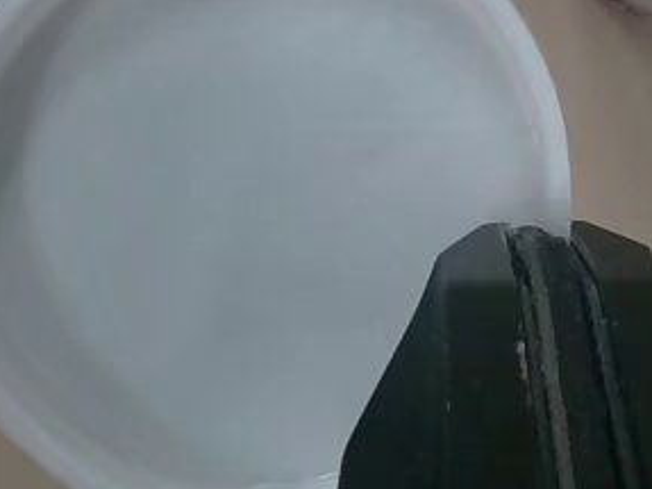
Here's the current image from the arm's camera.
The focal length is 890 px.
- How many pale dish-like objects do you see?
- Just one
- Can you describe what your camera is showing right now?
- A dark gripper is closed around or over the rim of a large, pale, empty dish-like object resting on a tan surface.
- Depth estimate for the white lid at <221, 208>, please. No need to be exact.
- I'd estimate 11 cm.
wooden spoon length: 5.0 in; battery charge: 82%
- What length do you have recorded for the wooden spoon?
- 5.0 in
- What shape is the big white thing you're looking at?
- It is round, with a raised rim.
